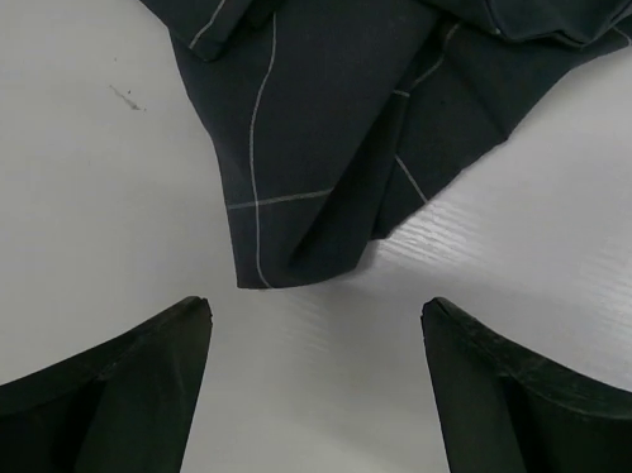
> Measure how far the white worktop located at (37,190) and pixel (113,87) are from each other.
~6.6 centimeters
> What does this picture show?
A crumpled dark cloth with thin pale lines lies on a white surface, with two dark gripper fingers in the foreground.
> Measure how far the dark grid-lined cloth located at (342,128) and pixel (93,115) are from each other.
~14.0 centimeters
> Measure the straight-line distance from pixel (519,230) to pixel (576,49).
~6.1 centimeters
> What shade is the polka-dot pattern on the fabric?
The fabric has no polka dots; it is patterned with thin pale lines.
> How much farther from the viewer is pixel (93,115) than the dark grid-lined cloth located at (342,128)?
~7.7 centimeters
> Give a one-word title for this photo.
Cloth
